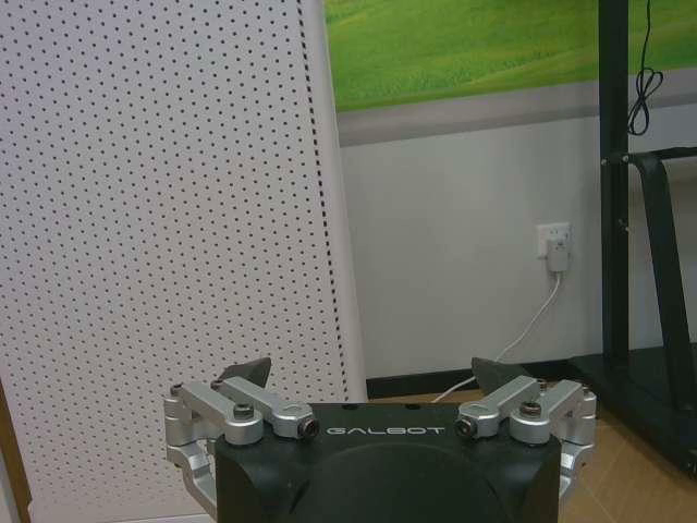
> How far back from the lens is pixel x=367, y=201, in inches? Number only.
43.9
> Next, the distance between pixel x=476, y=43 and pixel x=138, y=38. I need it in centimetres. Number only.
79.6
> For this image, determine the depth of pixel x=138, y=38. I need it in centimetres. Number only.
56.1
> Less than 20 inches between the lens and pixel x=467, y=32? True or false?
False.
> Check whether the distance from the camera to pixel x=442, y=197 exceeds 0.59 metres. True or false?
True.
